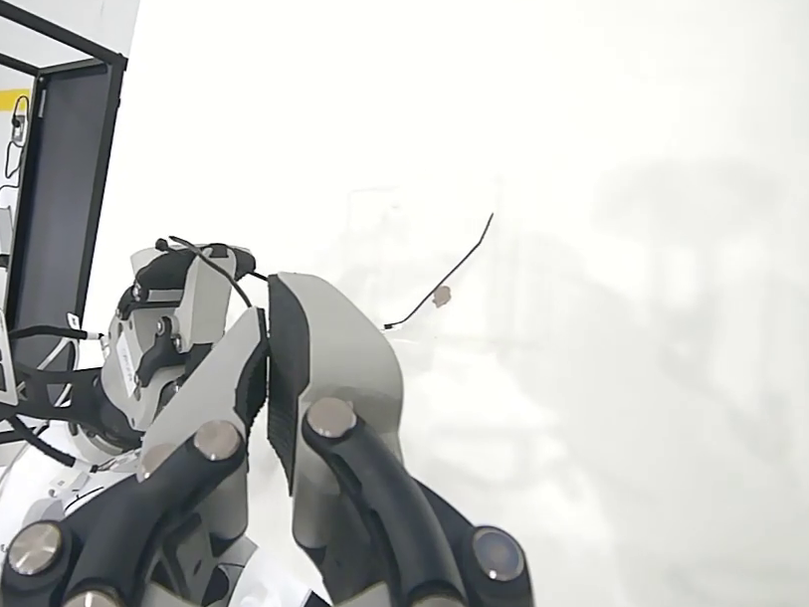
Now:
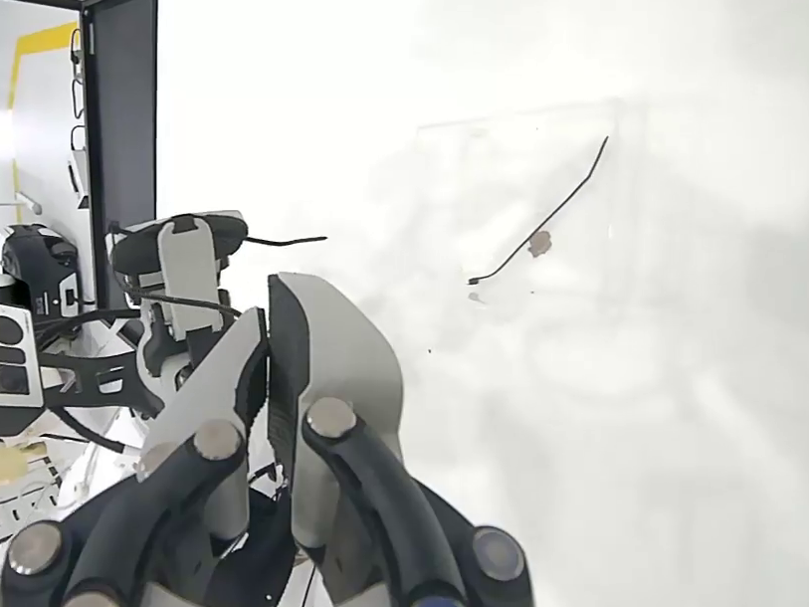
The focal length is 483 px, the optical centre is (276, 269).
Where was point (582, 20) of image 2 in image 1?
[477, 126]
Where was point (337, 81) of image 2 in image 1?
[283, 155]
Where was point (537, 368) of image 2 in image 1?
[438, 405]
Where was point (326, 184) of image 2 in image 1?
[265, 242]
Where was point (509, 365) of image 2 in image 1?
[414, 403]
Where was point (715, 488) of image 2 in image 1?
[581, 504]
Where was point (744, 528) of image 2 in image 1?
[607, 540]
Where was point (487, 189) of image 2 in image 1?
[401, 250]
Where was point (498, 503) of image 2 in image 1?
hidden
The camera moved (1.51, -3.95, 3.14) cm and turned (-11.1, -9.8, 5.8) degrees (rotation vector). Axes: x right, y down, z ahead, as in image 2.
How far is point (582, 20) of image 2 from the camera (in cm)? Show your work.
In image 1: (477, 126)
Lens distortion: too large to triangulate
Estimated depth ≈ 21.6 cm
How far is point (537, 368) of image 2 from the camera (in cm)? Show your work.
In image 1: (438, 405)
Lens distortion: too large to triangulate
Estimated depth ≈ 26.0 cm
